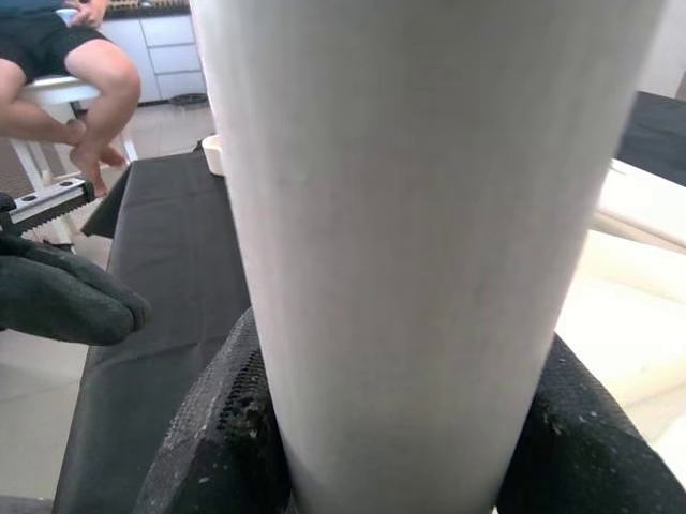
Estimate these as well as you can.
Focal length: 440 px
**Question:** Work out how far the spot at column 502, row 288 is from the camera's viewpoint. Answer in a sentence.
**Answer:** I'd say 0.048 meters.

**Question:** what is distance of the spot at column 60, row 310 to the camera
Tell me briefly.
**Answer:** Maybe 0.151 meters.

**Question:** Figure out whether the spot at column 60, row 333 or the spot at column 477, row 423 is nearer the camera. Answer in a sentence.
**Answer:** The spot at column 477, row 423 sits closer.

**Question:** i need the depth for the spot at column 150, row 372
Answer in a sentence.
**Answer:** I'd say 0.279 meters.

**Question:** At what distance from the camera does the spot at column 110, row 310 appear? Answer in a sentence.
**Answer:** The camera is 0.157 meters from the spot at column 110, row 310.

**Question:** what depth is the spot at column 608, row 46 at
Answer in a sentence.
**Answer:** I'd say 0.037 meters.

